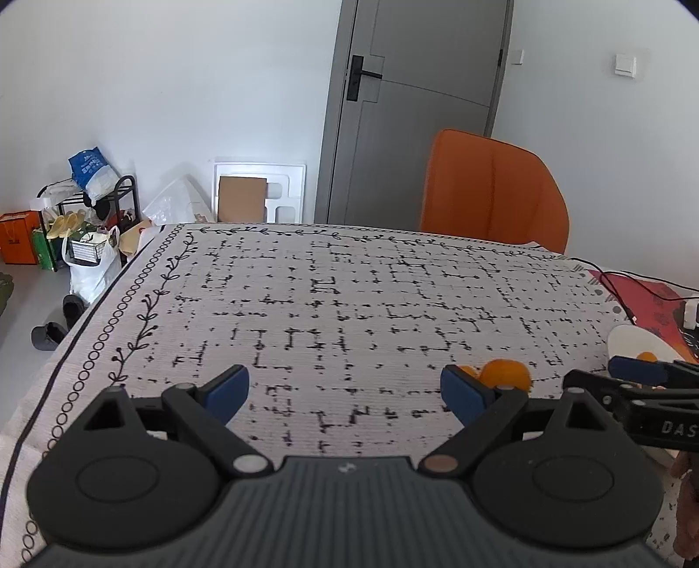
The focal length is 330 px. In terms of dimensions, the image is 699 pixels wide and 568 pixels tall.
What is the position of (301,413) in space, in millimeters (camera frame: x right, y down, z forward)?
(-29, 79, 198)

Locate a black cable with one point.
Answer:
[629,279]

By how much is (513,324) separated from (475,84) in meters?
1.597

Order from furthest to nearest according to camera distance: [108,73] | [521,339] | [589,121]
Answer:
[108,73], [589,121], [521,339]

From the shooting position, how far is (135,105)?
1186 mm

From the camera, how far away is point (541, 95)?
41.79 inches

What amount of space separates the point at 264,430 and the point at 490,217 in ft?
2.477

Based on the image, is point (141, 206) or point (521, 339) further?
point (141, 206)

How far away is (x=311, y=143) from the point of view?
1471 millimetres

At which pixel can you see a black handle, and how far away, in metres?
[355, 77], 1.288 metres

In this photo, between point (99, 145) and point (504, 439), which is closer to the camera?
point (504, 439)

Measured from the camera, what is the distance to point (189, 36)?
105.0cm

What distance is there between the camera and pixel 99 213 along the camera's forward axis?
1.314 m

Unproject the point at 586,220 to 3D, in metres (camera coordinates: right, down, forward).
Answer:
(0.872, -0.257, 0.925)

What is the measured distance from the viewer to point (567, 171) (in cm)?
99.6

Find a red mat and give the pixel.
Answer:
(642, 297)

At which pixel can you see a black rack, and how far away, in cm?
(130, 188), 135.9 cm

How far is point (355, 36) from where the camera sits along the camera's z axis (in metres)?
1.166

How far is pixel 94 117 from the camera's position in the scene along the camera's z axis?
1151mm

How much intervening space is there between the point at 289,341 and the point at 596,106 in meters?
1.301

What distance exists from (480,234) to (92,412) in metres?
0.802

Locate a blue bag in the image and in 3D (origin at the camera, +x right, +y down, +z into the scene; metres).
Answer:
(91, 166), at (-1.289, -0.634, 1.175)

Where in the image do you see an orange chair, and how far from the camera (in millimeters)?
(493,188), 731 millimeters
